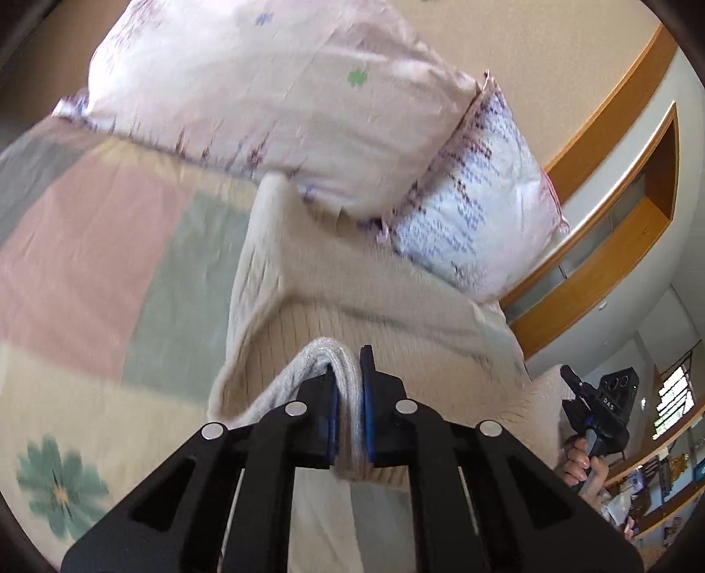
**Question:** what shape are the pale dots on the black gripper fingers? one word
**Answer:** round

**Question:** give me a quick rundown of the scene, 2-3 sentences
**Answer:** A black gripper is pinching part of a beige ribbed knit garment lying on a bed. The bedding has pastel color blocks with a green flower, and two patterned pillows sit at the far end. Off to the right a hand holds another black device, with wooden trim and a window behind it.

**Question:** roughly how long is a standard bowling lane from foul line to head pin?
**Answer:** It's 60 feet, or about 18.3 m.

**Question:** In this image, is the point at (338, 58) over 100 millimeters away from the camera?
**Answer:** yes

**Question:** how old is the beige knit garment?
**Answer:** can't tell from the photo

